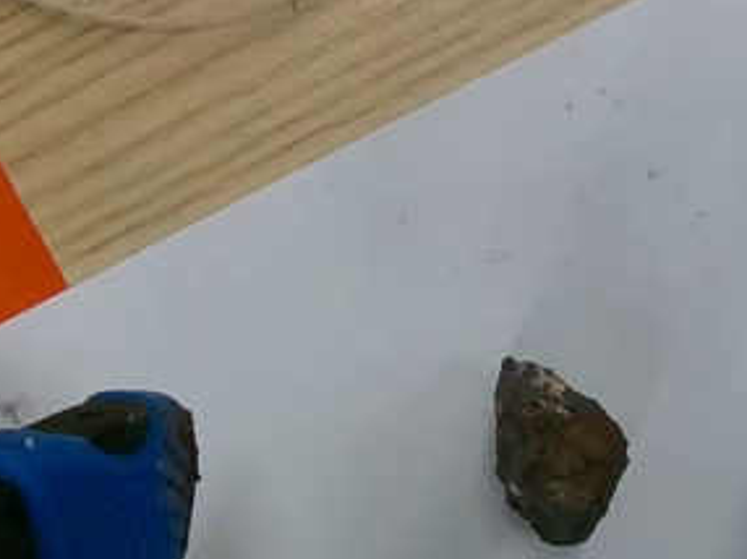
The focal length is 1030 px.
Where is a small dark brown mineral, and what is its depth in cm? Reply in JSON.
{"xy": [562, 453], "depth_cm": 14.4}
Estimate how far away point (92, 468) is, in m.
0.097
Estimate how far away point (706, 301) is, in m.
0.159
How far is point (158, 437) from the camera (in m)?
0.108
